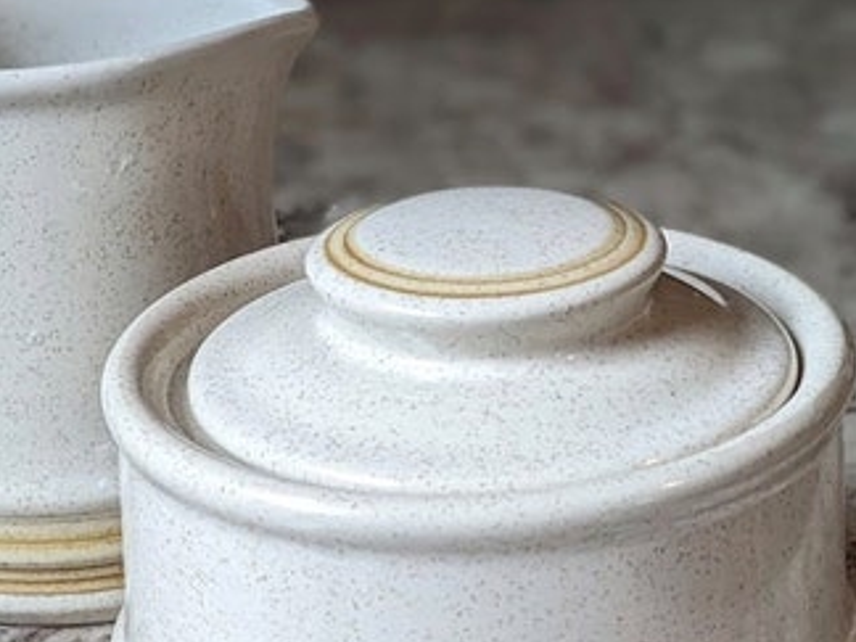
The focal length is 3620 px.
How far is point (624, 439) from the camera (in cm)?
48.4
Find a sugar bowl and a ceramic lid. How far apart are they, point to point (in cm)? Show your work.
Sugar bowl: at (484, 579), depth: about 47.5 cm
Ceramic lid: at (484, 352), depth: about 49.6 cm
Difference in the image plane: about 3.0 cm
Depth difference = 49.6 - 47.5 = 2.1 cm
Total distance = sqrt(difference in the image plane^2 + depth difference^2) = sqrt(3.0^2 + 2.1^2) = 3.7 cm
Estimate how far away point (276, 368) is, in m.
0.508
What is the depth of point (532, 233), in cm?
50.8
